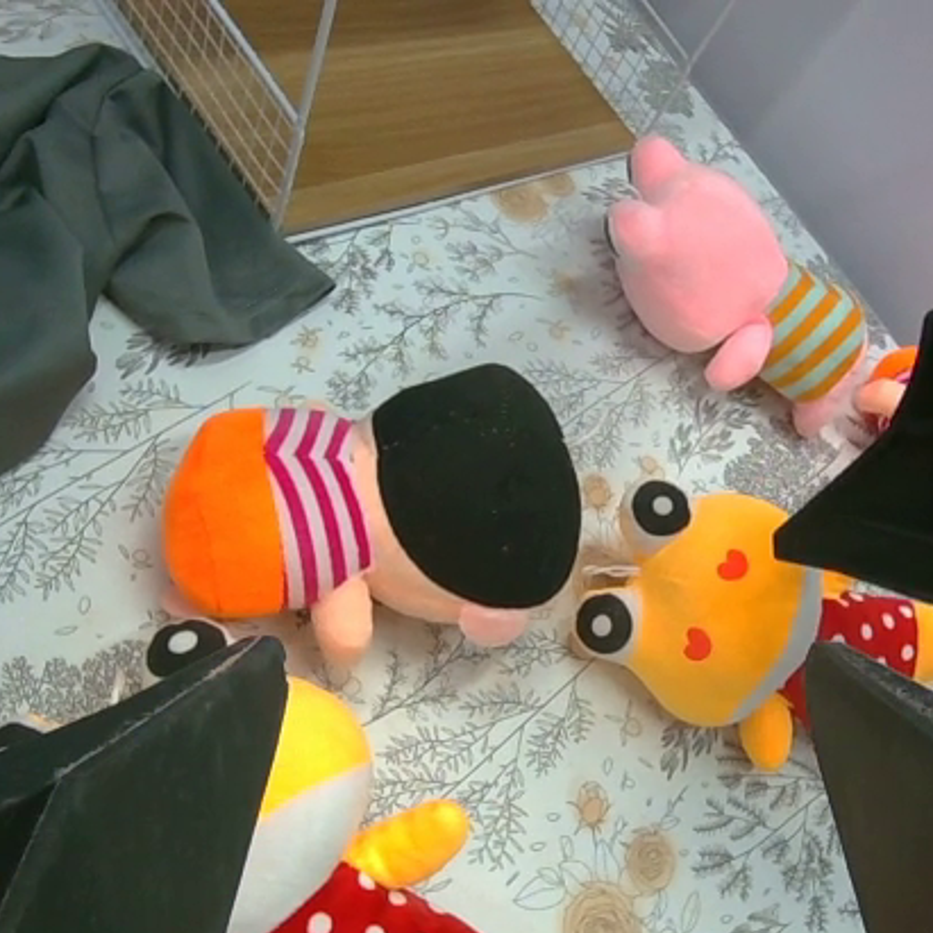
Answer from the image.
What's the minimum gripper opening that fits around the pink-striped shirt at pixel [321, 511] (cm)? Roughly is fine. 3 centimeters
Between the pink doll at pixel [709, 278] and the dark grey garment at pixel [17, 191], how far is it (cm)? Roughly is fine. 35 centimeters
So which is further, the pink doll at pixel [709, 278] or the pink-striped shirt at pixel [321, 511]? The pink doll
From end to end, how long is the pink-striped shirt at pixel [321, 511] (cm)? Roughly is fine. 8 centimeters
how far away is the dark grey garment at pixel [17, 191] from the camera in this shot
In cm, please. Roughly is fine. 39 centimeters
